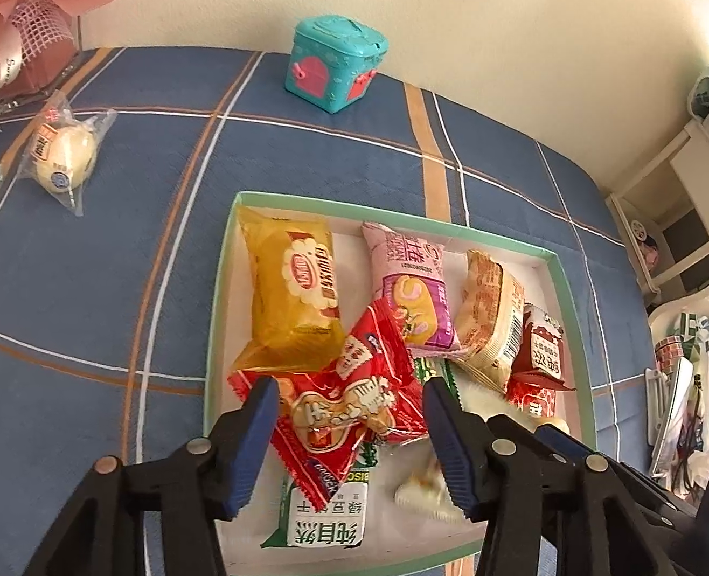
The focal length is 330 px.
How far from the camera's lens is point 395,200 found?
0.276 metres

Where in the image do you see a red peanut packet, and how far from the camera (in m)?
(342, 396), 0.131 m

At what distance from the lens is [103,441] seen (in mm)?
136

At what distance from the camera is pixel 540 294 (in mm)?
293

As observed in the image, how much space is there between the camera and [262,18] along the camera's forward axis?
0.967 feet

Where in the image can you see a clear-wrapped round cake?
(64,156)

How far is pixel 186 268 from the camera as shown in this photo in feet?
0.647

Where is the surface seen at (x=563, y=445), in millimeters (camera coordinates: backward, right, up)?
(-114, 94, -69)

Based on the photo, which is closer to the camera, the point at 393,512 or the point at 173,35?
the point at 393,512

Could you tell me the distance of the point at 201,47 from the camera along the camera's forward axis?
30.9 cm

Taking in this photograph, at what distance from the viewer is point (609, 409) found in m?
0.269

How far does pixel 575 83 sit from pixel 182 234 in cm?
55.3

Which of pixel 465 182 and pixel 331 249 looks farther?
pixel 465 182

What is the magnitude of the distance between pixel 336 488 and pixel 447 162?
312 mm

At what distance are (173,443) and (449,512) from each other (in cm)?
18.1

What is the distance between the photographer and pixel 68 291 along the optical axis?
6.32 inches

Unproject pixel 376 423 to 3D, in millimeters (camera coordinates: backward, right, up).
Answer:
(-130, 9, -56)

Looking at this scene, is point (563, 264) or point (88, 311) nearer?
point (88, 311)

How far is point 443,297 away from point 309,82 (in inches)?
9.98

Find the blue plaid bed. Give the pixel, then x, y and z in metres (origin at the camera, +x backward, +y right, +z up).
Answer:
(73, 293), at (-0.162, -0.187, -0.003)
